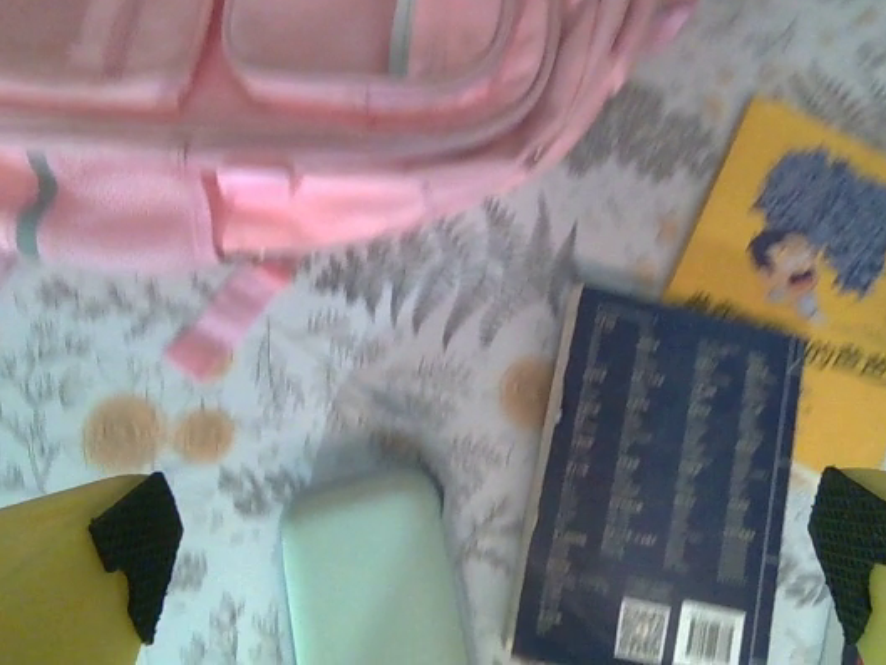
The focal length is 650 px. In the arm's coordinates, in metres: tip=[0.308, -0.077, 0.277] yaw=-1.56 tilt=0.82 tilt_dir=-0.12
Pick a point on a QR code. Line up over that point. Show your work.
QR code: at (640, 618)
Spot straight below the gripper: (428, 509)
Gap right in the image ≈ 0.105 m
Gap up in the image ≈ -0.052 m
Image right, in the arm's axes = (cos(yaw), sin(yaw)) = (cos(-1.56), sin(-1.56)) = (0.011, -1.000)
Image up, in the arm's axes = (-sin(yaw), cos(yaw)) = (1.000, 0.011)
Move = gap right × image right + gap up × image up = 0.105 × (0.011, -1.000) + (-0.052) × (1.000, 0.011) = (-0.051, -0.106) m
Target = tip + move = (0.308, -0.077) + (-0.051, -0.106) = (0.257, -0.183) m
Distance to move = √((-0.051)² + (-0.106)²) = 0.118 m
Lined up before moving (within 0.02 m)? 0.118 ≥ 0.02, so no
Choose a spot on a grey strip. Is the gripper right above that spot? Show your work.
Grey strip: at (27, 237)
Spot straight below the gripper: (428, 509)
Gap right in the image ≈ -0.192 m
Gap up in the image ≈ 0.122 m
Image right, in the arm's axes = (cos(yaw), sin(yaw)) = (cos(-1.56), sin(-1.56)) = (0.011, -1.000)
Image up, in the arm's axes = (-sin(yaw), cos(yaw)) = (1.000, 0.011)
Move = gap right × image right + gap up × image up = -0.192 × (0.011, -1.000) + 0.122 × (1.000, 0.011) = (0.120, 0.193) m
Target = tip + move = (0.308, -0.077) + (0.120, 0.193) = (0.428, 0.116) m
Distance to move = √(0.120² + 0.193²) = 0.227 m
Lined up (within 0.02 m)? 0.227 ≥ 0.02, so no
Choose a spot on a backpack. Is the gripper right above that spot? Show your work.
Backpack: at (272, 66)
Spot straight below the gripper: (428, 509)
Gap right in the image ≈ -0.081 m
Gap up in the image ≈ 0.202 m
Image right, in the arm's axes = (cos(yaw), sin(yaw)) = (cos(-1.56), sin(-1.56)) = (0.011, -1.000)
Image up, in the arm's axes = (-sin(yaw), cos(yaw)) = (1.000, 0.011)
Move = gap right × image right + gap up × image up = -0.081 × (0.011, -1.000) + 0.202 × (1.000, 0.011) = (0.201, 0.083) m
Target = tip + move = (0.308, -0.077) + (0.201, 0.083) = (0.509, 0.006) m
Distance to move = √(0.201² + 0.083²) = 0.217 m
Lined up (within 0.02 m)? 0.217 ≥ 0.02, so no
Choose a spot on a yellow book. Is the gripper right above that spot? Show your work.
Yellow book: at (819, 233)
Spot straight below the gripper: (428, 509)
Gap right in the image ≈ 0.236 m
Gap up in the image ≈ 0.153 m
Image right, in the arm's axes = (cos(yaw), sin(yaw)) = (cos(-1.56), sin(-1.56)) = (0.011, -1.000)
Image up, in the arm's axes = (-sin(yaw), cos(yaw)) = (1.000, 0.011)
Move = gap right × image right + gap up × image up = 0.236 × (0.011, -1.000) + 0.153 × (1.000, 0.011) = (0.156, -0.234) m
Target = tip + move = (0.308, -0.077) + (0.156, -0.234) = (0.464, -0.311) m
Distance to move = √(0.156² + (-0.234)²) = 0.281 m
Lined up (within 0.02 m)? 0.281 ≥ 0.02, so no
